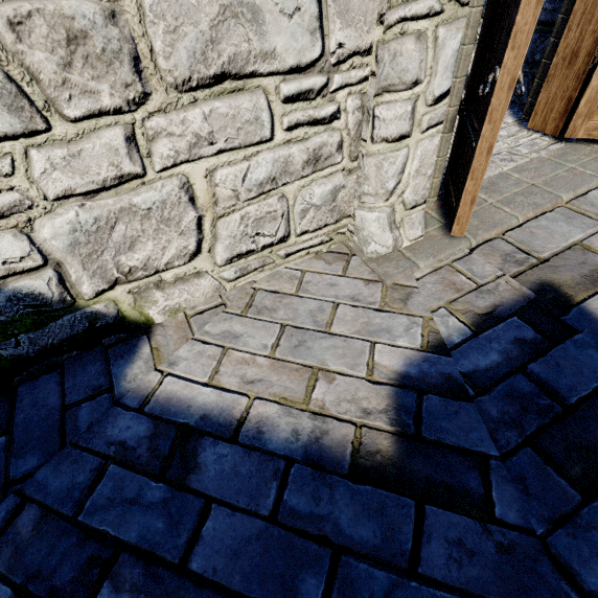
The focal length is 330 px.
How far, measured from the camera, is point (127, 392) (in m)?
2.00

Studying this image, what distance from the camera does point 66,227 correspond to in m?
1.70

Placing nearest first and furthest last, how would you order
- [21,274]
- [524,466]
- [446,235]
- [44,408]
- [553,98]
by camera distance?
[524,466] < [21,274] < [44,408] < [446,235] < [553,98]

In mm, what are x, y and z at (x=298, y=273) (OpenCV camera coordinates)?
(-6, -201, 2585)

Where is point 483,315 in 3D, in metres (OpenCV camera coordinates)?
(1.20, 0.10, 2.22)

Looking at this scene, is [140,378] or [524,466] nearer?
[524,466]

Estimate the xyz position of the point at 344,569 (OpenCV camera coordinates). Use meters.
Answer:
(0.18, 1.10, 1.39)

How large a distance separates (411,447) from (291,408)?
0.64 m

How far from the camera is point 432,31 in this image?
1707 mm

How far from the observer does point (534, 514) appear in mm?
1462

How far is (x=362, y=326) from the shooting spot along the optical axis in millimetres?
2199

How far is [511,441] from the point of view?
1.67 m

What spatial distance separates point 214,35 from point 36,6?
67cm

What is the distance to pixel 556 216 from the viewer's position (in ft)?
9.24

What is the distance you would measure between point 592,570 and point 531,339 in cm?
111

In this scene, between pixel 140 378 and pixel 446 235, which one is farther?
pixel 446 235

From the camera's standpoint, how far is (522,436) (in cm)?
168

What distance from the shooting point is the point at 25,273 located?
5.72 ft

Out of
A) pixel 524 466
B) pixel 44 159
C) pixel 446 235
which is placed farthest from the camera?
pixel 446 235

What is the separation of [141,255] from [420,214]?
6.68 ft

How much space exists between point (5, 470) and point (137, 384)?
0.75 metres

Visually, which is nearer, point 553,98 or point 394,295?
point 394,295

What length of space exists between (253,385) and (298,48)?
1843 millimetres
